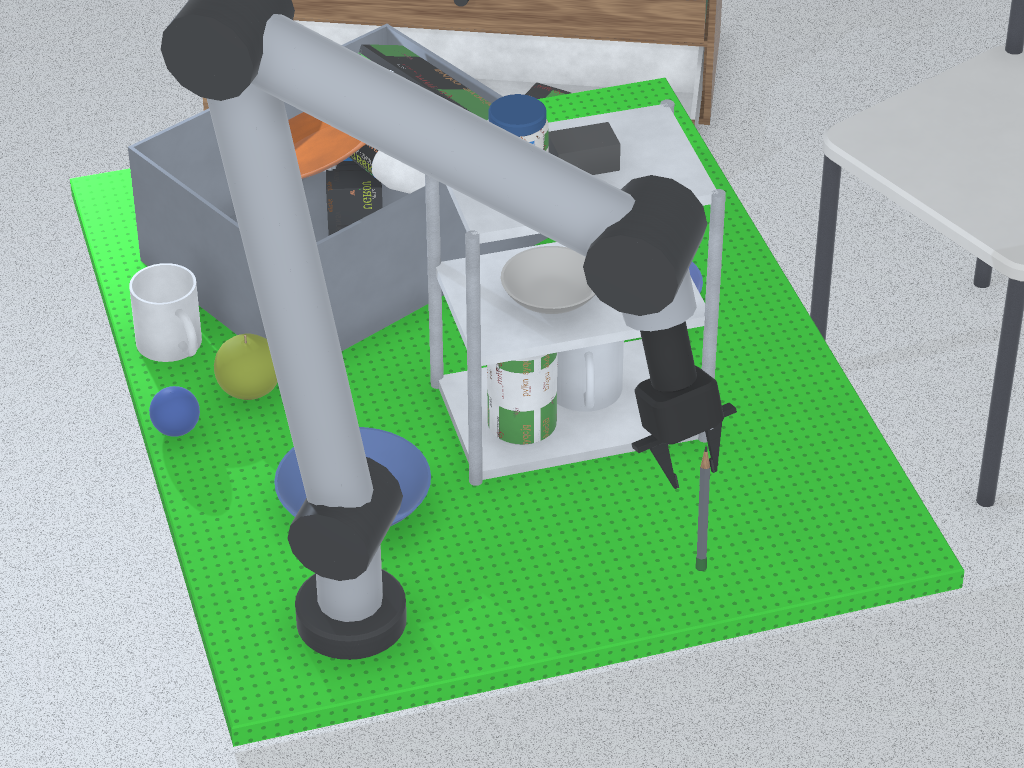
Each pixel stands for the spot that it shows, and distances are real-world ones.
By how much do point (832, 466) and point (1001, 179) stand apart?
42.05 inches

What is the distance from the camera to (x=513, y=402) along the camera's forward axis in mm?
3021

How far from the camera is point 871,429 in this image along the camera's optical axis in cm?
310.6

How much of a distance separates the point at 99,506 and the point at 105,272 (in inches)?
34.38

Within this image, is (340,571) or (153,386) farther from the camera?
(153,386)

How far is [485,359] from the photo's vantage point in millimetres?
2932

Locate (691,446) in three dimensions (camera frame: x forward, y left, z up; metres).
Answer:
(3.084, -0.202, -0.070)

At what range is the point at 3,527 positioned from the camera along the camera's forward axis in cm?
409.8

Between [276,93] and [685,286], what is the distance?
405mm

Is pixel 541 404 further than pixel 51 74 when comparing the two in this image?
No

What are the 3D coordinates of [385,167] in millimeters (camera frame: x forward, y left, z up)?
(3293, 152, 261)

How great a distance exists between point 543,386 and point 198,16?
78.2cm

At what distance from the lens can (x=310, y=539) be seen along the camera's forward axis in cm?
274.1

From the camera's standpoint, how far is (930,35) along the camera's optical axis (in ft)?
16.791

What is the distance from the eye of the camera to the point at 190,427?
3.079m

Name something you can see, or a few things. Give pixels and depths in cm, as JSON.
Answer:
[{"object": "pencil", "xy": [703, 513], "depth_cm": 259.6}, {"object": "mug", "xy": [165, 312], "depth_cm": 315.3}]

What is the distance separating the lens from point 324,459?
8.815ft

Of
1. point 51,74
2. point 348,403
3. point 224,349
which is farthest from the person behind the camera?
point 51,74
